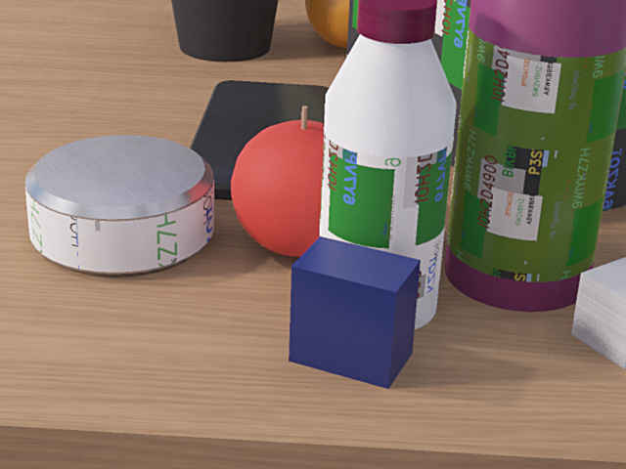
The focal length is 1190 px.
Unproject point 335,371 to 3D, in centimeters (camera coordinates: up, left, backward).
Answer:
(-5.4, -0.9, -46.4)

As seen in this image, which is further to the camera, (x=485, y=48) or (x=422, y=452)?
(x=485, y=48)

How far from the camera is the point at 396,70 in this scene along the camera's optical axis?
445 millimetres

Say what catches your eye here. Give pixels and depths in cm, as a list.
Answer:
- can (120, 205): 50.9 cm

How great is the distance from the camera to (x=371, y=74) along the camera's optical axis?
17.62 inches

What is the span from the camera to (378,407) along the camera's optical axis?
17.56 inches

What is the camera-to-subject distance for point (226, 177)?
0.599m

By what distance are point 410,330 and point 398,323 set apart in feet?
0.066

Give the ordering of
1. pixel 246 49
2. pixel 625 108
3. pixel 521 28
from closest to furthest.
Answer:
pixel 521 28 → pixel 625 108 → pixel 246 49

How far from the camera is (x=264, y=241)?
52.9 centimetres

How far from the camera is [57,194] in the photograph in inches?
20.31

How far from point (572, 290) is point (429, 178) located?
95 millimetres

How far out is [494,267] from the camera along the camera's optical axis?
0.505 m

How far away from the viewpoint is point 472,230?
0.506 metres

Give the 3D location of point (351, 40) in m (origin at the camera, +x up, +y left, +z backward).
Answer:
(0.115, -0.023, -0.707)

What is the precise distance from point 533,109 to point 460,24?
151 mm

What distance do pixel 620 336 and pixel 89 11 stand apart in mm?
518

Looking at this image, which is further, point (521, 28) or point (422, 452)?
point (521, 28)
